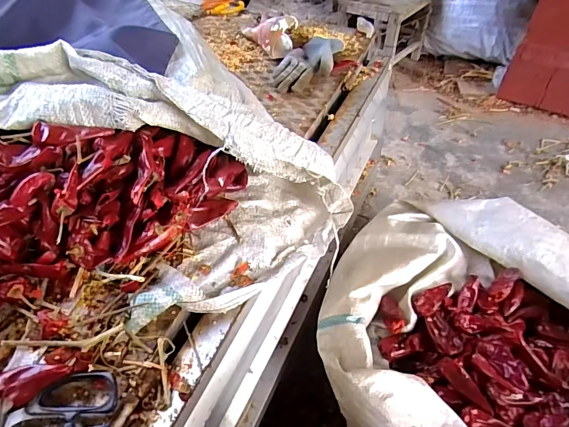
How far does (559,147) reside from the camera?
1234 mm

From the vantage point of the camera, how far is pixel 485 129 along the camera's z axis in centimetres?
133.5

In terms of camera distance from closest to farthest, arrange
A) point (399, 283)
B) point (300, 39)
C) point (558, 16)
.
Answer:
point (399, 283)
point (300, 39)
point (558, 16)

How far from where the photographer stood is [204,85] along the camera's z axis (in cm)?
49.3

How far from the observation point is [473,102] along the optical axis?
1404 millimetres

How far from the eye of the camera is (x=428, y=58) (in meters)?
1.524

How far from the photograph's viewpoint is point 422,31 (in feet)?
4.769

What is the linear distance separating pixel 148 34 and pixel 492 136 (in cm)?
119.9

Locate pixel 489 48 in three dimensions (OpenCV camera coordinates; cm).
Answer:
(69.1, -56.0, 135.8)

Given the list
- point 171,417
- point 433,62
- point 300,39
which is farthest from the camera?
point 433,62

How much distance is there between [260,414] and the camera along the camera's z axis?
60.6cm

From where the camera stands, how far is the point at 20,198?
35.2 cm

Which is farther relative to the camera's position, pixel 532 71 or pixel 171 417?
pixel 532 71

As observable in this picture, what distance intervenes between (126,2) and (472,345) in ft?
2.489

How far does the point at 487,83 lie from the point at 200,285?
4.553 feet

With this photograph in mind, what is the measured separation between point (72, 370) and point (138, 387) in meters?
0.061

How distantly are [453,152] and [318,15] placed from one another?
809 mm

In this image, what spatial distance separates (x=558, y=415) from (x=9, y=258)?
2.428 ft

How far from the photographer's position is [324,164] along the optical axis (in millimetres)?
456

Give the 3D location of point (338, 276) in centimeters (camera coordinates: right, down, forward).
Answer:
(9.8, 11.5, 70.9)

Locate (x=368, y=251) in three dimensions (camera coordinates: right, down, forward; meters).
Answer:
(0.156, 0.071, 0.736)

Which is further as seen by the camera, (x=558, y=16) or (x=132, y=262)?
(x=558, y=16)

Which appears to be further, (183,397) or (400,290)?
(400,290)
